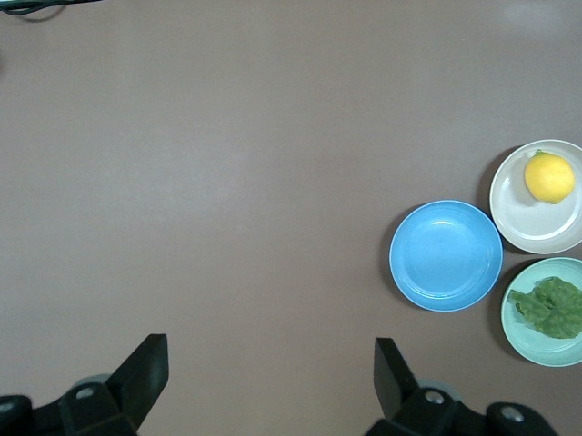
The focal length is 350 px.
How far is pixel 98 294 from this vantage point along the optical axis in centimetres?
66.2

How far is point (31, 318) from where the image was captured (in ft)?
2.190

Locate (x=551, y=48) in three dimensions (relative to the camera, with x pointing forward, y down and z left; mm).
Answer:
(609, -302, -448)

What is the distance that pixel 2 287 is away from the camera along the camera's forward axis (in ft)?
2.180

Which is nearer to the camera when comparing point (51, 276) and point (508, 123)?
point (508, 123)

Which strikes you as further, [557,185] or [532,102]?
[532,102]

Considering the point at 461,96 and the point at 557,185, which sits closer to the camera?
the point at 557,185

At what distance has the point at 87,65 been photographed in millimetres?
632

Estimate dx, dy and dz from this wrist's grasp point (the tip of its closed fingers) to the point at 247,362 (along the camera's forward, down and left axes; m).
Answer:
(0.499, 0.204, 0.077)

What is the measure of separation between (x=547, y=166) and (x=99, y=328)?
2.754 feet

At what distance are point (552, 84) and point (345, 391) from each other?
66.8 cm

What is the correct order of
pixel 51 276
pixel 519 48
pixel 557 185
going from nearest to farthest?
pixel 557 185 → pixel 519 48 → pixel 51 276

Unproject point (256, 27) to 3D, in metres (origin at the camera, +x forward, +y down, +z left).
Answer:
(0.620, -0.344, 0.065)

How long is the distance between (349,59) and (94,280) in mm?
620

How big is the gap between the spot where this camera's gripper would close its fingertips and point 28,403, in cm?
9.1

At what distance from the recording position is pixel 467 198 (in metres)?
0.630

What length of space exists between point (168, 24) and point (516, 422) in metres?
0.725

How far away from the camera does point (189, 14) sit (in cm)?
62.1

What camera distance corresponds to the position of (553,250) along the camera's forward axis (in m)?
0.611

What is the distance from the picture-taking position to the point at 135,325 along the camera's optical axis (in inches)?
26.15

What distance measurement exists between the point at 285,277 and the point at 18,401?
54.9 centimetres

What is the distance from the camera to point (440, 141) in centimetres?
62.5

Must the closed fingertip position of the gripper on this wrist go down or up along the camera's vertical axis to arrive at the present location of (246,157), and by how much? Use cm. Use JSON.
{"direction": "up", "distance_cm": 17.8}

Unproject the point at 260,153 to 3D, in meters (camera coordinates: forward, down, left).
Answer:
(0.635, -0.124, 0.060)

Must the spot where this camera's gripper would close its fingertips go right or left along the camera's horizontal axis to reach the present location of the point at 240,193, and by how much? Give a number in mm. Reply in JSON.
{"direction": "left", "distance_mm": 86}

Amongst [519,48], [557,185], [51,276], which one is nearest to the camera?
[557,185]

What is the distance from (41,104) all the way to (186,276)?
0.413m
